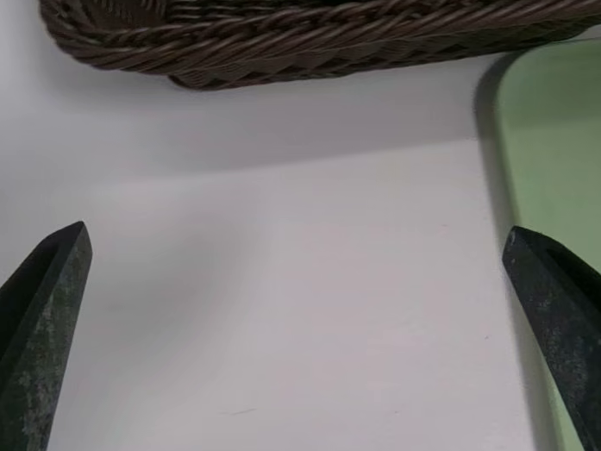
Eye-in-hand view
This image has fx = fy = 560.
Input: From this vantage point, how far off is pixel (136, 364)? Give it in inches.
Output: 11.1
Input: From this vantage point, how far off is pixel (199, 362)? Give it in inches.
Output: 11.1
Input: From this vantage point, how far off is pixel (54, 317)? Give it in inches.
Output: 3.7
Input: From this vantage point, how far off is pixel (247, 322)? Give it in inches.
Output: 11.3
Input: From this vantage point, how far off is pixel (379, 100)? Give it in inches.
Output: 12.5
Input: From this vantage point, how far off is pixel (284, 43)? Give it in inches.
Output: 8.5
